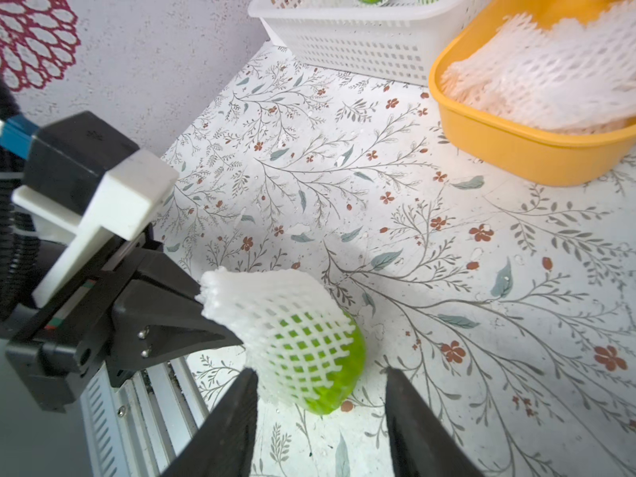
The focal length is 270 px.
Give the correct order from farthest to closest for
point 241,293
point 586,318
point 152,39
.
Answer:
1. point 152,39
2. point 586,318
3. point 241,293

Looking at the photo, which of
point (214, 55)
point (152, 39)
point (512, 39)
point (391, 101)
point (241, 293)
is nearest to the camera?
point (241, 293)

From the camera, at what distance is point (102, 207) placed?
0.359 ft

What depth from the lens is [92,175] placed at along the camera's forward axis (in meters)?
0.104

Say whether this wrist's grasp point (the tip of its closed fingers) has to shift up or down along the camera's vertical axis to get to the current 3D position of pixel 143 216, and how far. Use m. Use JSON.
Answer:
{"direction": "up", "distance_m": 0.058}

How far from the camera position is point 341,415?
215 mm

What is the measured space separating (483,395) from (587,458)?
54 millimetres

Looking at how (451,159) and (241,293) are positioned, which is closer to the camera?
(241,293)

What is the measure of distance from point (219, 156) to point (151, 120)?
0.800ft

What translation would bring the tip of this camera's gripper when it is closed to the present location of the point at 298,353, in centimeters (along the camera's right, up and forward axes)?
(-1.3, -1.5, 6.4)

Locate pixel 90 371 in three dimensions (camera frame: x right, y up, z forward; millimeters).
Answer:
(-123, -67, 146)

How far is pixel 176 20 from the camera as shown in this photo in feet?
1.720

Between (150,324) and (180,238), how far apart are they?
26.8 centimetres

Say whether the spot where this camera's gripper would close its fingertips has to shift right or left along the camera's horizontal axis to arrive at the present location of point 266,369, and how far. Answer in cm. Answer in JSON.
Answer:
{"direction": "left", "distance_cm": 3.2}

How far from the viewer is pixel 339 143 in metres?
0.349

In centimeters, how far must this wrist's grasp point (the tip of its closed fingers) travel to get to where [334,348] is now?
7.8

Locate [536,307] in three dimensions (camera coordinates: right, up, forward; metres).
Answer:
(0.159, -0.047, 0.192)

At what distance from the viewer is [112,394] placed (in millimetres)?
321

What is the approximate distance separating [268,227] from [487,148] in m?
0.244

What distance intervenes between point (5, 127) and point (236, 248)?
24.4 cm

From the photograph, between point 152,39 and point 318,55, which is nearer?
point 318,55

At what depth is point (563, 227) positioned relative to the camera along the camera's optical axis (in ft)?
0.674

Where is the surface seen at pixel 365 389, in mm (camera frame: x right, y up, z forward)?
(39, -113, 215)

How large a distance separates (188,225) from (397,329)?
0.334 metres

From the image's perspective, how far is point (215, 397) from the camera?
267mm

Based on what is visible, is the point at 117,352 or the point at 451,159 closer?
the point at 117,352

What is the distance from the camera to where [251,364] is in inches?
6.35
